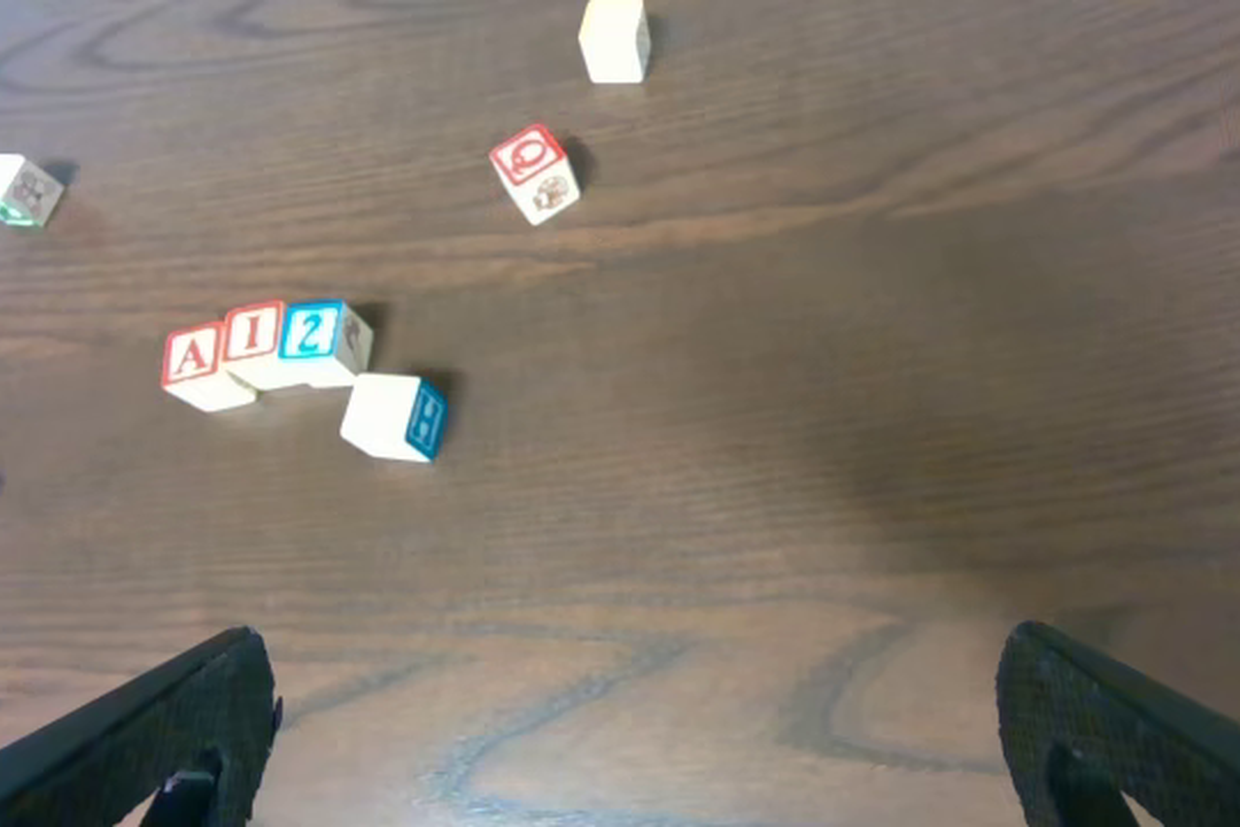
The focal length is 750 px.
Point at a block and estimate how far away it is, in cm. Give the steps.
Position in the image: (393, 421)
Endpoints: (347, 407), (444, 427)
Size in the image = √((444 − 347)² + (427 − 407)²) = 99 px
True size ≈ 4.2 cm
Depth = focal length × true size ÷ size in the image = 750 × 4.2 ÷ 99 = 31.8 cm
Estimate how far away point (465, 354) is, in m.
0.358
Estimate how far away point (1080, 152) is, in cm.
33.7
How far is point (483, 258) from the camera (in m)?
0.378
